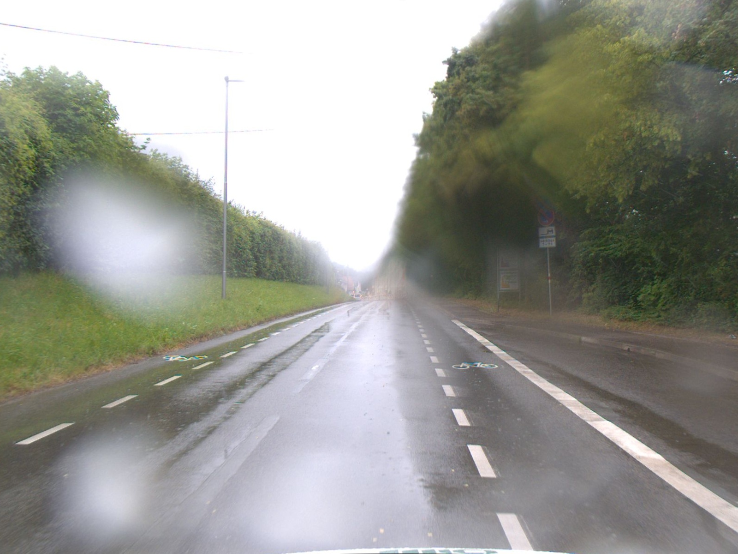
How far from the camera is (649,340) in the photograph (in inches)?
633

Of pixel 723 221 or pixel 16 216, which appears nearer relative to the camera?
pixel 16 216

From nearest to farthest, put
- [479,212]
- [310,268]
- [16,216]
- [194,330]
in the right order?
[16,216]
[194,330]
[479,212]
[310,268]

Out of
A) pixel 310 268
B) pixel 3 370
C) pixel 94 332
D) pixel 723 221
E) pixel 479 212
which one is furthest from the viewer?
pixel 310 268

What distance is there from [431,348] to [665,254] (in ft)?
25.3

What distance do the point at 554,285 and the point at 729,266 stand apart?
32.8 feet

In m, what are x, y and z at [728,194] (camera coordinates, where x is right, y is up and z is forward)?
(8.19, 1.80, 16.64)

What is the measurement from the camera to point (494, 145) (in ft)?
80.8

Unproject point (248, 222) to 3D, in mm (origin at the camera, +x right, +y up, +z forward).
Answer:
(-6158, 2685, 38570)

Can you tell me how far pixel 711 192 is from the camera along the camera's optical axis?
18267mm

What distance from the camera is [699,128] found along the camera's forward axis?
1395cm

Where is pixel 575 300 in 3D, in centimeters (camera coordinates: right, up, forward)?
(721, -80, 2572)

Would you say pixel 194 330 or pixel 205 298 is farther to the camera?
pixel 205 298

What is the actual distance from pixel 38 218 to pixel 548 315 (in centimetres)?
1575

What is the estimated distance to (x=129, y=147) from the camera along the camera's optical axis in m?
21.0

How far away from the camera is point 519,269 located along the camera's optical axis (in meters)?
28.8

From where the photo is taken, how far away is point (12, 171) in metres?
12.8

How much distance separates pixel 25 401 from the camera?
9156mm

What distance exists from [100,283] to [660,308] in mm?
13874

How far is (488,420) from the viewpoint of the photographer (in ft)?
26.3

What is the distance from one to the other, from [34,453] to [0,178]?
20.3ft

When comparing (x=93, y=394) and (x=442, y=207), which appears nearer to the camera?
(x=93, y=394)

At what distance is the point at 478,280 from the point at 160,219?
25.5m
